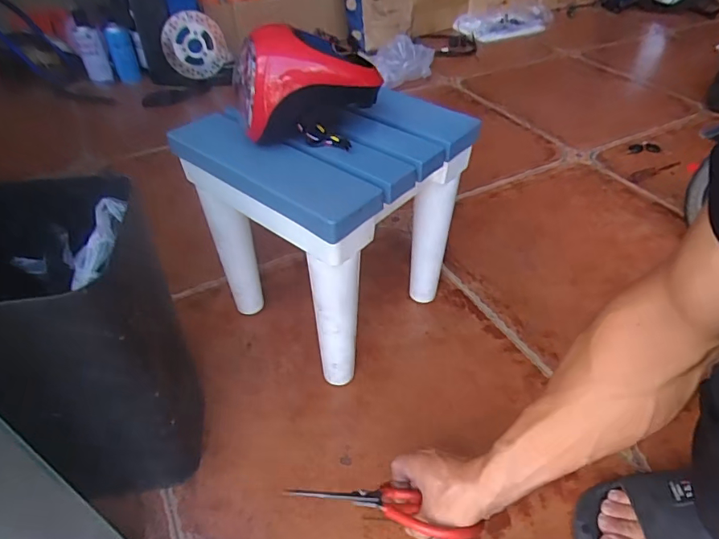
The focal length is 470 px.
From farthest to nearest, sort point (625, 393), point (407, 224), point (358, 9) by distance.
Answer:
point (358, 9)
point (407, 224)
point (625, 393)

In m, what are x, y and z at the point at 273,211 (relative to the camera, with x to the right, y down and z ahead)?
(-0.086, -0.058, 0.473)

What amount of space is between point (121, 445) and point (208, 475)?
0.420 ft

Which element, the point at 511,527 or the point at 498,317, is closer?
the point at 511,527

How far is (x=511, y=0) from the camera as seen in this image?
5.541 ft

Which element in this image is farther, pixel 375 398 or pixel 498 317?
pixel 498 317

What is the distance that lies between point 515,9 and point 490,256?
1295mm

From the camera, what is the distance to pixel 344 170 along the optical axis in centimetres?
48.1

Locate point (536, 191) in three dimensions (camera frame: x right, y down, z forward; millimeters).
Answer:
(360, -158, 964)

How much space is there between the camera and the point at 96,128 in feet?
3.702

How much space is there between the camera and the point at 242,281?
67.8 cm

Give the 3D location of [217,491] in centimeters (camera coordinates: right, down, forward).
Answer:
(-16.2, 25.2, 53.8)

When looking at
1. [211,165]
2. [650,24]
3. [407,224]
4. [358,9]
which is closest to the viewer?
[211,165]

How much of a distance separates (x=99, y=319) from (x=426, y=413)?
416 mm

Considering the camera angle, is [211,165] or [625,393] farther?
[211,165]

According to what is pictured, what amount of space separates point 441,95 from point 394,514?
3.807ft

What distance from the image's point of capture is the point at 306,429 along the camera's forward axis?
58.5 cm

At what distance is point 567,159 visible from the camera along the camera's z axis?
1029 millimetres

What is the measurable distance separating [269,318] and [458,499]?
15.50 inches

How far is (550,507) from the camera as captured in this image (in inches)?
20.76

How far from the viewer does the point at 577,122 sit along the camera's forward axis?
147.2cm

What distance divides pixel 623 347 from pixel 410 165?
0.850 feet

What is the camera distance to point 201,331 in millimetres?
700
